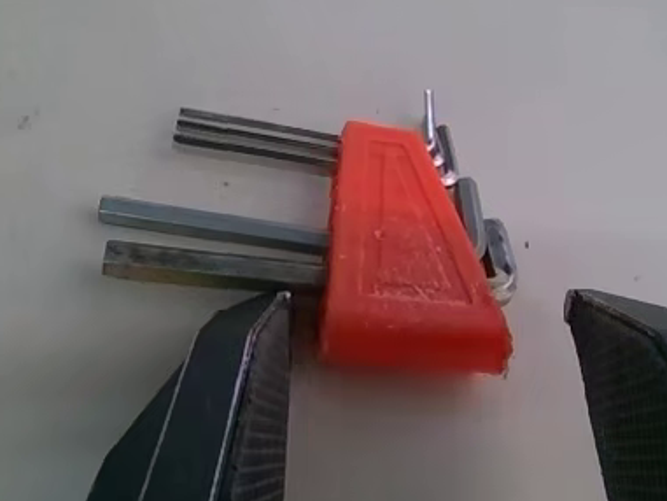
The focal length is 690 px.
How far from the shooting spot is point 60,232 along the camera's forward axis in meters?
0.107

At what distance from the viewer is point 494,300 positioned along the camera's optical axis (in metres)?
0.103

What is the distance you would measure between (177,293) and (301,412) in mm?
27

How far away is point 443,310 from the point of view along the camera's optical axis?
0.100m

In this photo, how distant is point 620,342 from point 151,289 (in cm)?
6.7

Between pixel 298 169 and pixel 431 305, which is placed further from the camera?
pixel 298 169

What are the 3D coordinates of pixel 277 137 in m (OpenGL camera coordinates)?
(-0.010, 0.020, -0.127)

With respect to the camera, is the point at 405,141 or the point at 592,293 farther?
the point at 405,141

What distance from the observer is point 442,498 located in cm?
9.3

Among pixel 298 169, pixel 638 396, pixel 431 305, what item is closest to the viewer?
pixel 638 396

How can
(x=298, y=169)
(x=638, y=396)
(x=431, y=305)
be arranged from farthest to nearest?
1. (x=298, y=169)
2. (x=431, y=305)
3. (x=638, y=396)

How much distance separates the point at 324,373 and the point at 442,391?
1.8cm

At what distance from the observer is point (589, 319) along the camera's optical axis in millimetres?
96

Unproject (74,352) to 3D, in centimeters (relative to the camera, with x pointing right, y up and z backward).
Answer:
(-3.6, -1.4, -9.6)

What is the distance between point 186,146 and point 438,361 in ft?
0.193

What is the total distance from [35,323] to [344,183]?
0.170ft

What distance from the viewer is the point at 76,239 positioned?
0.351 feet

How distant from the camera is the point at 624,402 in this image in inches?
3.24

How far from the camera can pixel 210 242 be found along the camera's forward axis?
0.373 ft

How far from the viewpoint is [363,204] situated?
111mm

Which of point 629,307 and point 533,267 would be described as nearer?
point 629,307

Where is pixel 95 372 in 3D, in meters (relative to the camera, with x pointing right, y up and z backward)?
(-0.033, -0.017, -0.095)

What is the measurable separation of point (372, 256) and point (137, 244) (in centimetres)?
3.6
